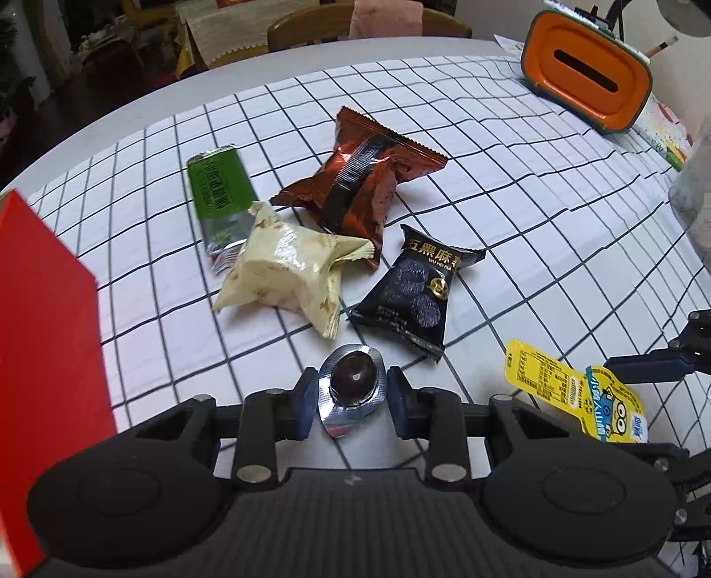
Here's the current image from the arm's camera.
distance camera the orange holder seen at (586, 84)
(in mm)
The camera is 301 mm from the orange holder seen at (586, 84).
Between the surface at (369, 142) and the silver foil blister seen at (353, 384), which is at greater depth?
Farther: the surface at (369, 142)
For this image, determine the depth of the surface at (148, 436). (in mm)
The camera is 70 mm from the surface at (148, 436).
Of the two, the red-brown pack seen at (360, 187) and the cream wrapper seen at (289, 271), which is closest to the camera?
The closer one is the cream wrapper.
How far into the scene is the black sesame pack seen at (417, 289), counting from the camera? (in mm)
Roughly 177 mm.
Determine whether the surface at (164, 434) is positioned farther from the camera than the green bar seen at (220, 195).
No
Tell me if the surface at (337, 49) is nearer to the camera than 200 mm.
No
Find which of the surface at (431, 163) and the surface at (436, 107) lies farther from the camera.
The farther one is the surface at (436, 107).
